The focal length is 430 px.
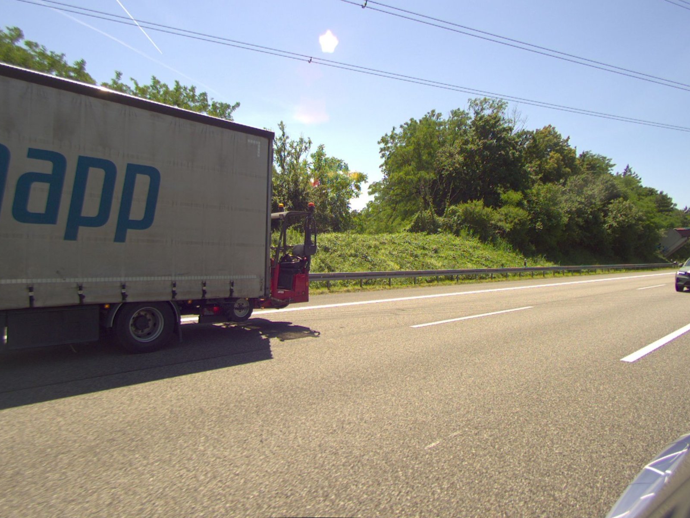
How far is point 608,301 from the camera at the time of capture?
14.4 meters

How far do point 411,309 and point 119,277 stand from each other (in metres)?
7.74

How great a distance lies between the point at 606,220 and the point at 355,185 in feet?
135

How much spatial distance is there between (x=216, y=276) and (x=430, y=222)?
35.1 m

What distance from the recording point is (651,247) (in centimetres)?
7253

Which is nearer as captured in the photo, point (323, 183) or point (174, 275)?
point (174, 275)

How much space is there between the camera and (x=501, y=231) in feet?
136

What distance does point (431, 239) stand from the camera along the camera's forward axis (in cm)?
3327

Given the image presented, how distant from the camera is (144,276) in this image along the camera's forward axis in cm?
617

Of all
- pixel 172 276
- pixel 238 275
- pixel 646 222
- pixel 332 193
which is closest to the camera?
pixel 172 276

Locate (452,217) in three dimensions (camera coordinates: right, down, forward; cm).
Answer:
(1009, -376, 4142)

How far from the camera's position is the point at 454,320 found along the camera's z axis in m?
9.94

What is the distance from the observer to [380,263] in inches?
956

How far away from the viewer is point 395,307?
11998 millimetres

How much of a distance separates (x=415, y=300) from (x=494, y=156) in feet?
120

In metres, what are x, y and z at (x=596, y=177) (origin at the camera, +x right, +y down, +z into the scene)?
(38.15, -11.98, 67.93)

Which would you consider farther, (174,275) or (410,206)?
(410,206)

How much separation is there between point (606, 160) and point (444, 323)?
7751 centimetres

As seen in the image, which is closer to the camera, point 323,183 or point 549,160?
point 323,183

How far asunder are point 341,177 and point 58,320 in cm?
2828

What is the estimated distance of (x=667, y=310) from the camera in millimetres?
12499

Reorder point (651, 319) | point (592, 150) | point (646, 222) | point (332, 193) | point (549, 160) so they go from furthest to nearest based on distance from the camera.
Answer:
1. point (592, 150)
2. point (646, 222)
3. point (549, 160)
4. point (332, 193)
5. point (651, 319)

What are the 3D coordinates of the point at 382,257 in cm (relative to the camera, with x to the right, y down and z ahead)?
(215, -6, 2495)
